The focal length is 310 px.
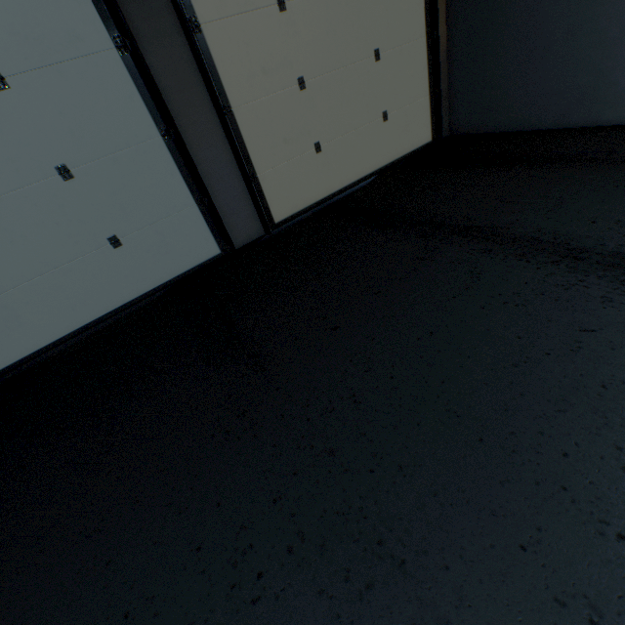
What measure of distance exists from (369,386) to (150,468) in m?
0.98

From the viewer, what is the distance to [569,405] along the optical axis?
1.02 m

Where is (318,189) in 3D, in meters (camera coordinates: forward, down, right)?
(3.18, -1.25, 0.06)

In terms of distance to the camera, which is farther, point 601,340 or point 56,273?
point 56,273

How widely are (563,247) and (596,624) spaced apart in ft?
5.16

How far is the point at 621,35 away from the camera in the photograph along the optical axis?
7.86 ft

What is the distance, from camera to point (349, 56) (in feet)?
9.31

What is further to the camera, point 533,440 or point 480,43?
point 480,43

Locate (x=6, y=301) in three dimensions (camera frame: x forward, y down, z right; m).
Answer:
(2.17, -0.08, -2.13)

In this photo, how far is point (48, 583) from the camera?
1061 millimetres

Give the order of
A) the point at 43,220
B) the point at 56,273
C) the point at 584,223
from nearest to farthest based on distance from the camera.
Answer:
the point at 584,223 → the point at 43,220 → the point at 56,273

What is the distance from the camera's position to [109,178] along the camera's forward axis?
7.32 ft

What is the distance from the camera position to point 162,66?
7.15 ft

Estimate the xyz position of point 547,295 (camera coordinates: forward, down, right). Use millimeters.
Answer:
(1419, -78, 1066)

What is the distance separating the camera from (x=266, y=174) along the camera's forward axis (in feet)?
9.28

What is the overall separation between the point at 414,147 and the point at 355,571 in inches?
157

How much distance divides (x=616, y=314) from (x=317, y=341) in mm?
1246

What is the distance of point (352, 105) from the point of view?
3.04m

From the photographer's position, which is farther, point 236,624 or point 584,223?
point 584,223

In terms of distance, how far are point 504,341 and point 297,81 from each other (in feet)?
8.79

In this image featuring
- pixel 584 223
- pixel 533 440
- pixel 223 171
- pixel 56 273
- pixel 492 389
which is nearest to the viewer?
pixel 533 440

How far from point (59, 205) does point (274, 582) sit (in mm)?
2540

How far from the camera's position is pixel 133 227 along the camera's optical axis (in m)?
2.42
